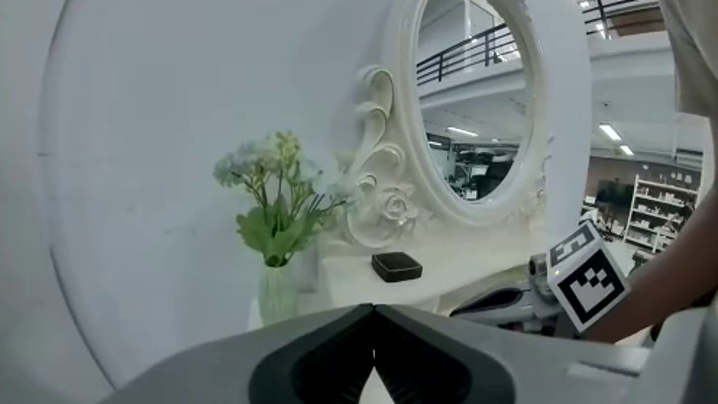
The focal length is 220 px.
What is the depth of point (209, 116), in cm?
30.4
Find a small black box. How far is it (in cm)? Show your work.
Pixel: (394, 268)
Endpoints: (372, 267), (421, 267)
Span in pixels = 421 - 372 = 49 px
Real span: about 7.8 cm
Distance = focal length * real span / span in pixels = 220 * 7.8 / 49 = 35.0 cm
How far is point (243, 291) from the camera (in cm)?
37.2
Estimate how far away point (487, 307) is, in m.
0.234
